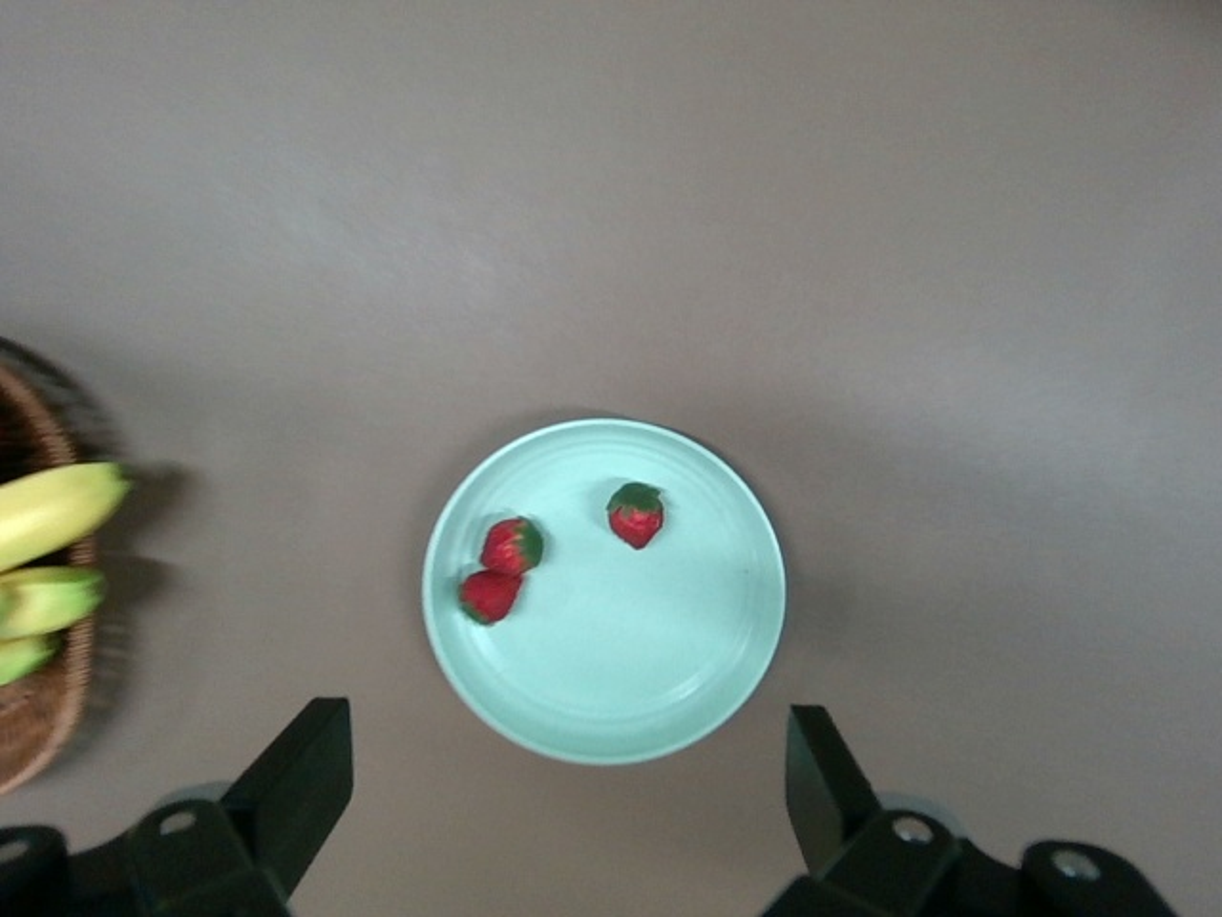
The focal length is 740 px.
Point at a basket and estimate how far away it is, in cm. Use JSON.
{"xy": [37, 726], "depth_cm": 42.6}
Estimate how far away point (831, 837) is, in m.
0.117
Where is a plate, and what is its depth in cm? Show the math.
Pixel: (715, 648)
Edge pixels: (422, 592), (785, 592)
Size in the image = 785 − 422 = 363 px
True size ≈ 19.9 cm
Distance = focal length × true size / size in the image = 740 × 19.9 / 363 = 40.6 cm
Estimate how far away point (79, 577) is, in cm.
37.9
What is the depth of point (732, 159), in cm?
39.0
